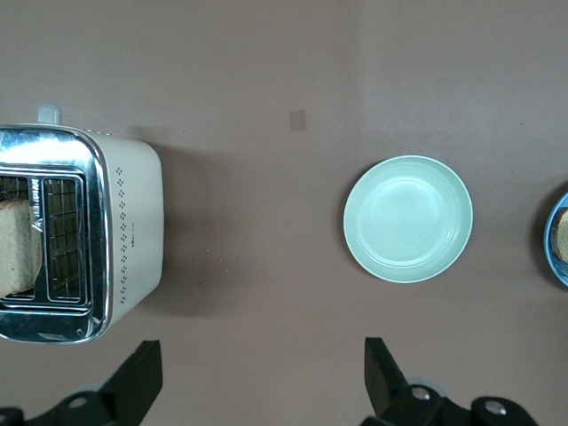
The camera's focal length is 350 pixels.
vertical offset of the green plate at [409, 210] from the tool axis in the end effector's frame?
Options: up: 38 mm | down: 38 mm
up: 38 mm
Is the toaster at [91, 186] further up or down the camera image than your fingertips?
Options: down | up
up
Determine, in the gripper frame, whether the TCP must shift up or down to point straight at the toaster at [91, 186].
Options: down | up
up
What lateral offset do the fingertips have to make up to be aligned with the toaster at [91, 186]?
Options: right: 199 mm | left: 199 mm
left: 199 mm
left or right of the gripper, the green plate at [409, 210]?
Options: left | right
right
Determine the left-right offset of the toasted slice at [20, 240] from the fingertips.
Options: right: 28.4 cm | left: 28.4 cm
left: 28.4 cm
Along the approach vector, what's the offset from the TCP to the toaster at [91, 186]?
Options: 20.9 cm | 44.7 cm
20.9 cm
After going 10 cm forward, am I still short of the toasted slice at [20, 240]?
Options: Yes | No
Yes
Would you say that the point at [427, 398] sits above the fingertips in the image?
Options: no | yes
no
